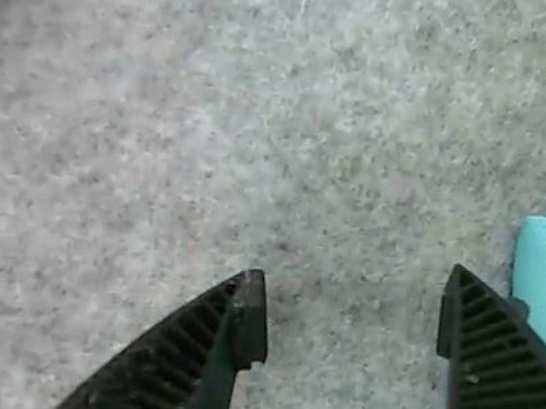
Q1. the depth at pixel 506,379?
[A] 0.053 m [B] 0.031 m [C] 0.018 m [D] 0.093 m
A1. D

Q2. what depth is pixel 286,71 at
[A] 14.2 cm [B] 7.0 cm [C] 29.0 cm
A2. A

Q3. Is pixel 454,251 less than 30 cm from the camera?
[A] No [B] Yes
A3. B

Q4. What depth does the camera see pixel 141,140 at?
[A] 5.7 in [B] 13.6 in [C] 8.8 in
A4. A

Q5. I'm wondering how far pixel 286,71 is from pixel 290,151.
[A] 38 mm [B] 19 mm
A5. B

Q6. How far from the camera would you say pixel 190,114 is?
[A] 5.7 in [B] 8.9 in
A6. A

